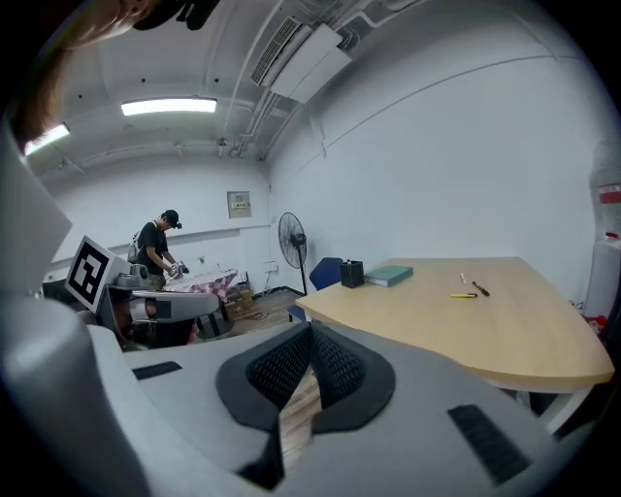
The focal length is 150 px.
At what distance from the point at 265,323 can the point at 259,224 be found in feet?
6.162

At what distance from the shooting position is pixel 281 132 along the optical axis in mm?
2172

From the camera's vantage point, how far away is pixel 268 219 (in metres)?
2.953

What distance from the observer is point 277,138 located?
2307 mm

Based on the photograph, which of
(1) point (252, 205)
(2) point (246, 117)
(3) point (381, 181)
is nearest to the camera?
(3) point (381, 181)

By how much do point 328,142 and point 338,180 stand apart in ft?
1.722

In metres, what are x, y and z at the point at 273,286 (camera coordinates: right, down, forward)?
(-0.810, 0.798, 3.002)

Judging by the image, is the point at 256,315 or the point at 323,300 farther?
the point at 256,315

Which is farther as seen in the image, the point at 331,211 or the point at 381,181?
the point at 331,211

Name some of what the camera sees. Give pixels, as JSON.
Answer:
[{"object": "person", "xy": [154, 250]}]

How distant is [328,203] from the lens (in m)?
1.718

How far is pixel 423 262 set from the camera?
0.863 metres

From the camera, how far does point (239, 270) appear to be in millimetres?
2659

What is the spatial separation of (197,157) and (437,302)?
3728 millimetres

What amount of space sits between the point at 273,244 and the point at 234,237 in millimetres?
785

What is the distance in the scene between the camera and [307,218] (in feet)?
6.864

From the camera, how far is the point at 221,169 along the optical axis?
2.435 m

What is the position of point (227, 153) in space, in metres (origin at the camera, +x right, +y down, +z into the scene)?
(-1.722, -1.959, 2.466)
